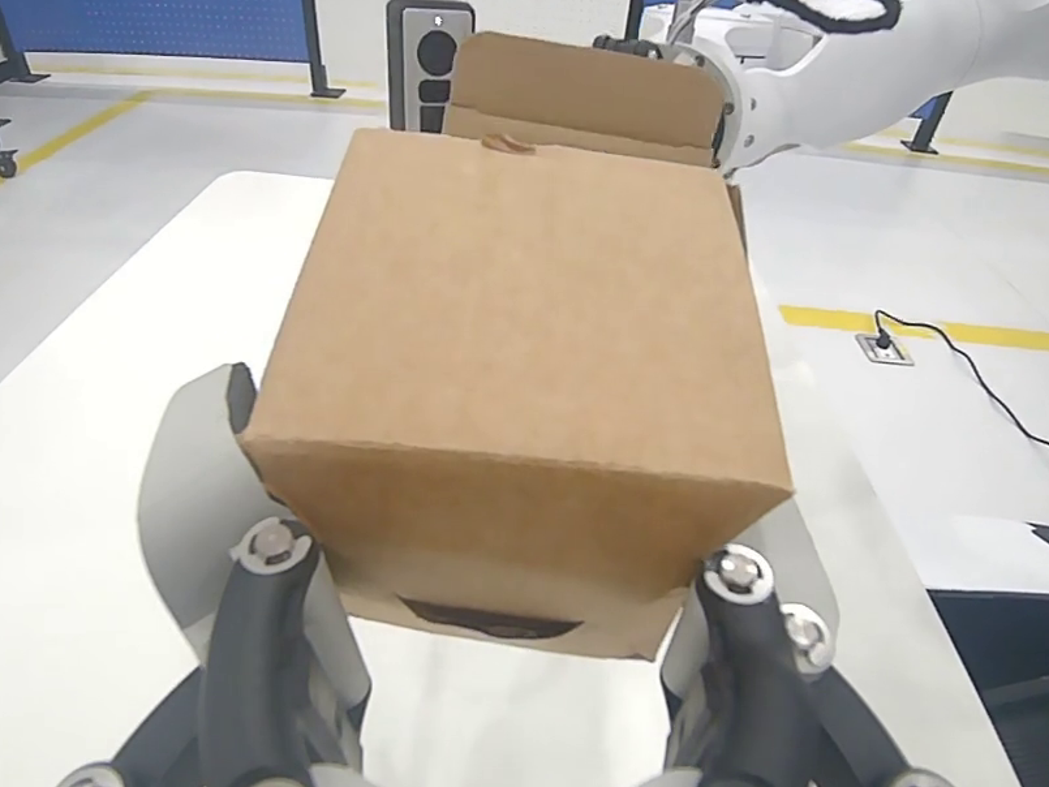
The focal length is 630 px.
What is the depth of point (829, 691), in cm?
8.7
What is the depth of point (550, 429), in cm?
8.8
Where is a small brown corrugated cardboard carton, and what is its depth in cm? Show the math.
Position in the image: (519, 401)
Edges: (291, 303), (770, 382)
Size in pixels = √((770 - 291)² + (382 - 303)²) = 485 px
Physical size ≈ 7.4 cm
Distance from the camera = focal length × physical size / size in pixels = 630 × 7.4 / 485 = 9.6 cm
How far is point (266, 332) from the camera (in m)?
0.48
